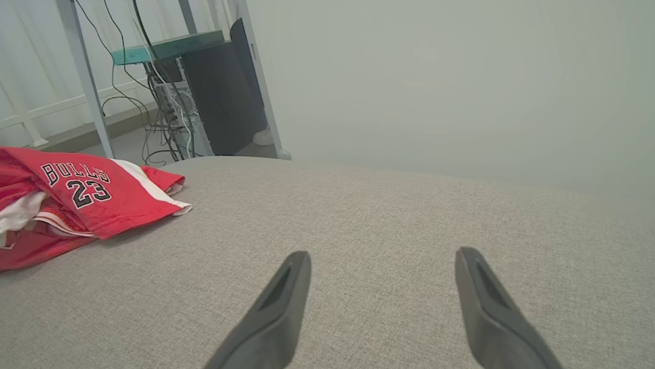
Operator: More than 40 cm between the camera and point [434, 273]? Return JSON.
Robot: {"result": false}
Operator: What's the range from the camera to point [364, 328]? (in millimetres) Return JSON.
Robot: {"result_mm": 238}
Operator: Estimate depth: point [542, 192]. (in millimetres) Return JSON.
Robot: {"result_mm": 380}
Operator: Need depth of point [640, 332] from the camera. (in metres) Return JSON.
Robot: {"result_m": 0.190}
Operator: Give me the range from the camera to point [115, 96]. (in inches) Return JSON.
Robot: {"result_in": 106.9}
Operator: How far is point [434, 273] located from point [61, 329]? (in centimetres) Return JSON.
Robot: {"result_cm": 31.0}
